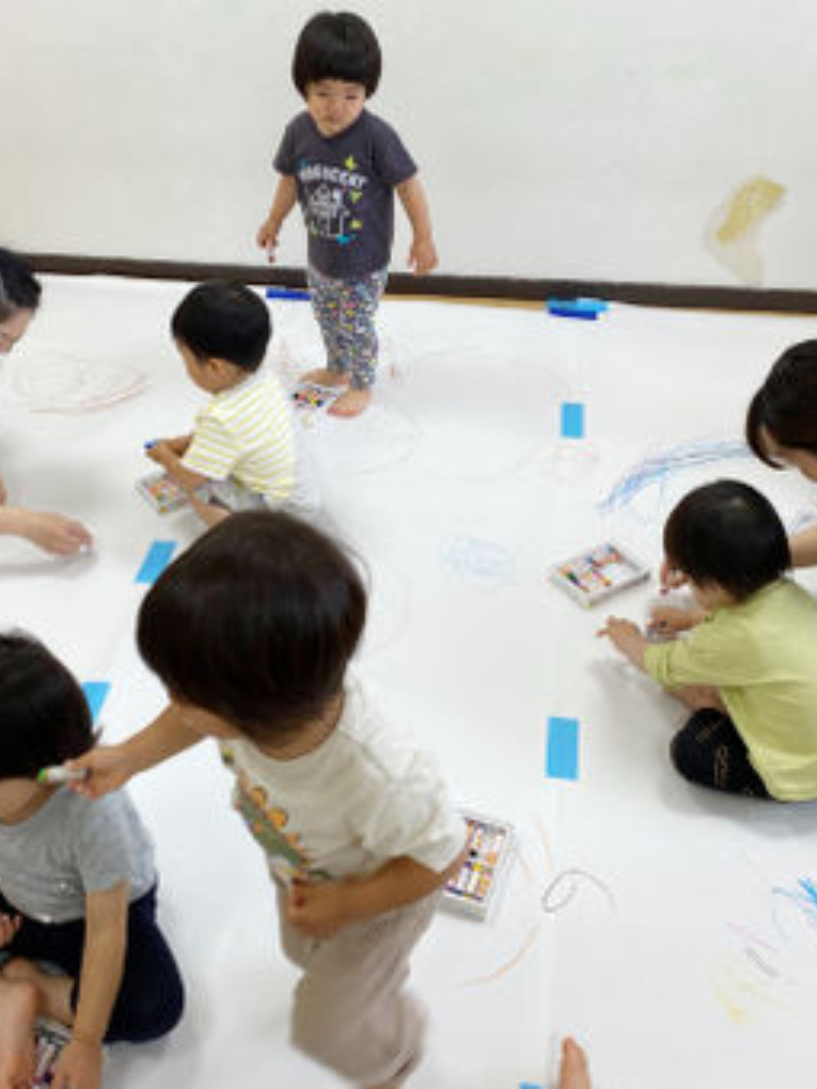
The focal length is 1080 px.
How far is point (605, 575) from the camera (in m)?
2.14
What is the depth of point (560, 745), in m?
1.83
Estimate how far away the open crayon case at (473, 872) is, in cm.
161.5
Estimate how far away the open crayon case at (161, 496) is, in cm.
236.7
